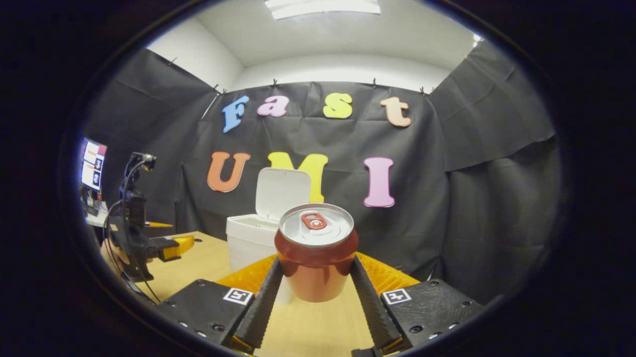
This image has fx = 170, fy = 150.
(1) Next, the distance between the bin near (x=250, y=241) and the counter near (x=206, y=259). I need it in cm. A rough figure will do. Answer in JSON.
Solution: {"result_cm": 45}
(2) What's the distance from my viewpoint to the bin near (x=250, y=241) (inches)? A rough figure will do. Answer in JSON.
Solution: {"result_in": 13}
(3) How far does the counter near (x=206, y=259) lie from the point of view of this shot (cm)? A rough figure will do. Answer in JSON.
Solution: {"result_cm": 50}
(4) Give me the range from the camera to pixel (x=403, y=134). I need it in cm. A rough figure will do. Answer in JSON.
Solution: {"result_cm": 83}
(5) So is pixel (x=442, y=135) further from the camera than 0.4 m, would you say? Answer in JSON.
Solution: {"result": true}
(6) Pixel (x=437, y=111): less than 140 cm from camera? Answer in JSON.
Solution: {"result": true}
